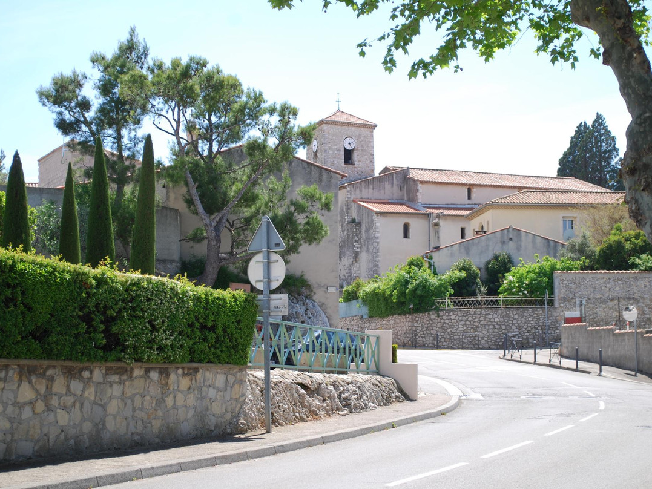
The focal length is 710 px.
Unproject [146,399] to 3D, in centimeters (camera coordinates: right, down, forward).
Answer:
(-250, 216, 992)

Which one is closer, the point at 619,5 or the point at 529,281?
the point at 619,5

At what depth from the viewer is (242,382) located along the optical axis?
1159cm

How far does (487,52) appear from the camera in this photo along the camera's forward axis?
30.2 feet

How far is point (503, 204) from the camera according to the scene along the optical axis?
180 feet

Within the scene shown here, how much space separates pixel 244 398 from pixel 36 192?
21325 millimetres

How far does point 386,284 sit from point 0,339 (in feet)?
127

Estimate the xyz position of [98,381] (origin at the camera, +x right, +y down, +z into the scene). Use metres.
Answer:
(-2.96, 1.79, 9.26)

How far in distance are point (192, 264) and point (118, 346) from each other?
80.2 feet

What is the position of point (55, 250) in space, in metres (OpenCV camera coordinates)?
(-10.49, 0.22, 27.57)

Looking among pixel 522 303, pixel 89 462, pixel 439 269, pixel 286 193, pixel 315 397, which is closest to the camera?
pixel 89 462

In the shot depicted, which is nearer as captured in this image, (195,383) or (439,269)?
(195,383)

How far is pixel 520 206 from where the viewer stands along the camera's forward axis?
55275 mm

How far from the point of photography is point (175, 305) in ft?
33.6

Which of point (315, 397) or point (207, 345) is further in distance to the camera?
point (315, 397)

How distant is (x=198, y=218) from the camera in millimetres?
34315

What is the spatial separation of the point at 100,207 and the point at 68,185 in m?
1.12

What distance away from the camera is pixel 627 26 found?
6.73m

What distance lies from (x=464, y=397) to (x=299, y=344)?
277 inches

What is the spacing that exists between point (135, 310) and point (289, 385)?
13.6 ft

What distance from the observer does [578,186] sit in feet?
222

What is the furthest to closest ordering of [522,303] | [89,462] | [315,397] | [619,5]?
[522,303] → [315,397] → [89,462] → [619,5]

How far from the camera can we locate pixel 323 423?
509 inches
